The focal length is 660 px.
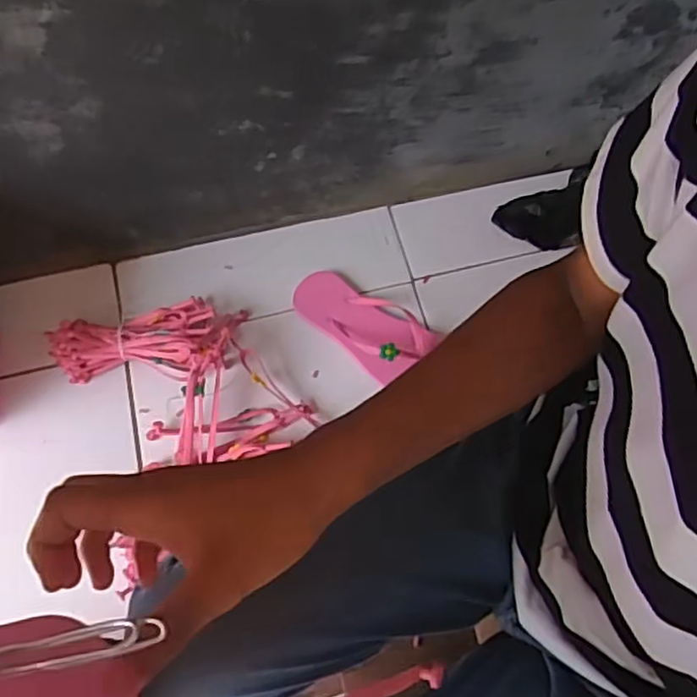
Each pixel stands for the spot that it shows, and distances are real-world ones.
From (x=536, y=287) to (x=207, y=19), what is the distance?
1.354ft

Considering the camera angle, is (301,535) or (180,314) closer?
(301,535)

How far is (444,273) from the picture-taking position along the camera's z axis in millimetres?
891

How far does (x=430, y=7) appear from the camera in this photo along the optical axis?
66.2cm

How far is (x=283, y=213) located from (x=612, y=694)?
675mm

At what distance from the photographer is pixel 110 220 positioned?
83.3 cm

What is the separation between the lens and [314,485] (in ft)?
1.047

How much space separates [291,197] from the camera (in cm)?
87.4

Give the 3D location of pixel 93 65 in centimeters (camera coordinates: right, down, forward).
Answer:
(-24.7, -27.4, 63.6)

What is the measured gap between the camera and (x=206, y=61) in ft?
2.167

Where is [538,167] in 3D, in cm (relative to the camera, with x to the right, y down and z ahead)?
(26.9, -25.6, 93.1)

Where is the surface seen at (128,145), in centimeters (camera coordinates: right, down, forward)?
(-24.4, -22.6, 73.1)

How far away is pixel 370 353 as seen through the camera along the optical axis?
31.41 inches

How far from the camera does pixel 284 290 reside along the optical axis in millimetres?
884

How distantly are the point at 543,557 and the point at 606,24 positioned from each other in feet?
1.933

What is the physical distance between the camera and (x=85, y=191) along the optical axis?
0.779 metres

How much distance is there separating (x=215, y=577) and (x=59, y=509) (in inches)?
3.14

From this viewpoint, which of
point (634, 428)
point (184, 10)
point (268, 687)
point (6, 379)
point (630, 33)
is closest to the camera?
point (634, 428)

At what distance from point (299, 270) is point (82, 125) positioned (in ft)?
1.051

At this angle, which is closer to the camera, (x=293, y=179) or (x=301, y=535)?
(x=301, y=535)

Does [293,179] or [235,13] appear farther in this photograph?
[293,179]

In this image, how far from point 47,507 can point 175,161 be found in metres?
0.555

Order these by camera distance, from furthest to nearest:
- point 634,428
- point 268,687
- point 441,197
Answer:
point 441,197 → point 268,687 → point 634,428
